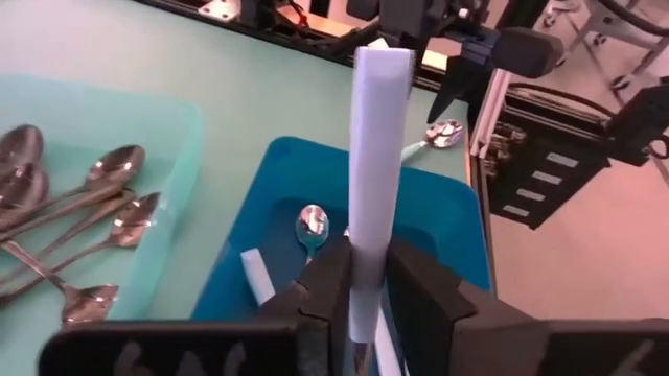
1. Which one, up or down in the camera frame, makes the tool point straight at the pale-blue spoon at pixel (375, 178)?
up
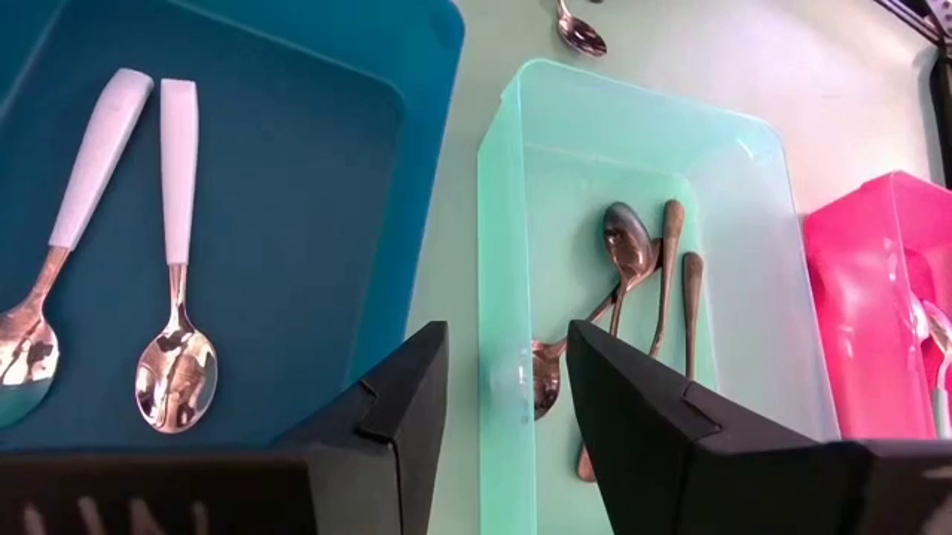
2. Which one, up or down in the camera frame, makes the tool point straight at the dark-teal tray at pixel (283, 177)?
up
